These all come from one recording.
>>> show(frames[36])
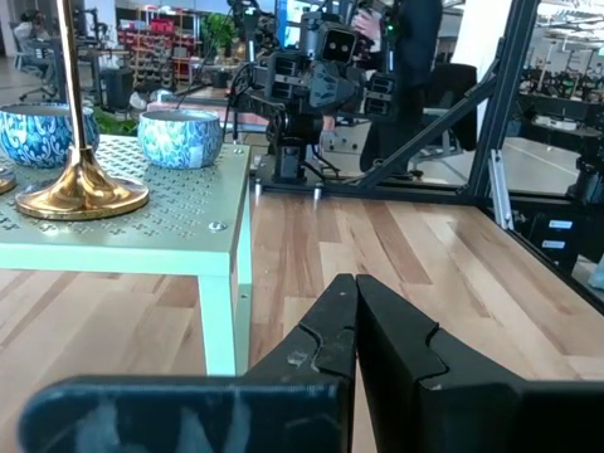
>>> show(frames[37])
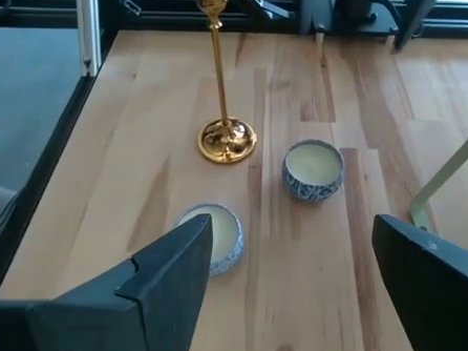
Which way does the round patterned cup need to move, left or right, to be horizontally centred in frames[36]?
Right.
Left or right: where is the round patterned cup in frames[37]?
Right.
